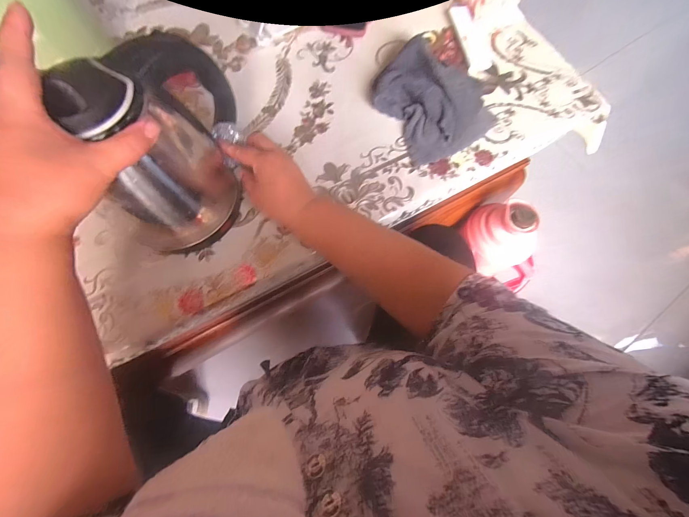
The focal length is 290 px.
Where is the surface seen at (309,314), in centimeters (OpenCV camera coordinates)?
(-10.2, 16.2, 85.1)

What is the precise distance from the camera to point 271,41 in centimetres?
50.2

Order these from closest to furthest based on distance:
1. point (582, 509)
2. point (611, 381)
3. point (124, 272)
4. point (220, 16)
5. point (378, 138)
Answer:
point (582, 509)
point (611, 381)
point (124, 272)
point (378, 138)
point (220, 16)

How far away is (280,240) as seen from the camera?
0.399 meters

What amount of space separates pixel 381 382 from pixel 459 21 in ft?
2.033

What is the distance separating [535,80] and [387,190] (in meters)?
0.343

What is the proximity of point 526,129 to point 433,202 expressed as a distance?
0.192 m

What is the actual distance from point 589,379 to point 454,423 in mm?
85

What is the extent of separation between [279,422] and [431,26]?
0.651 m

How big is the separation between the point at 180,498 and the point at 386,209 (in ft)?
1.187

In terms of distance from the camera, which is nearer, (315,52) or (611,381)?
(611,381)

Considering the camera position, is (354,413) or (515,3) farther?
(515,3)

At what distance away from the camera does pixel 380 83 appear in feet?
1.485

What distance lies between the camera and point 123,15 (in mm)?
516

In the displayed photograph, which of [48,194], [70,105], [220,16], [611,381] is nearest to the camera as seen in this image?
[611,381]

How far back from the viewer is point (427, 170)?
44.0 cm

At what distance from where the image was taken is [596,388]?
17.1 centimetres

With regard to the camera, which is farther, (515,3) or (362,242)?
(515,3)

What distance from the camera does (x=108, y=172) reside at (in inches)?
8.89

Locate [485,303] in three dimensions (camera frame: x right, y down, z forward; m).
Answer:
(0.133, 0.042, 0.275)

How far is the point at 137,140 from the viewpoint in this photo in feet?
0.776

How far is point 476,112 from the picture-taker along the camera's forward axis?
457mm

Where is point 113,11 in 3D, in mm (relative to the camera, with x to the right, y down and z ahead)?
(-410, -437, 518)
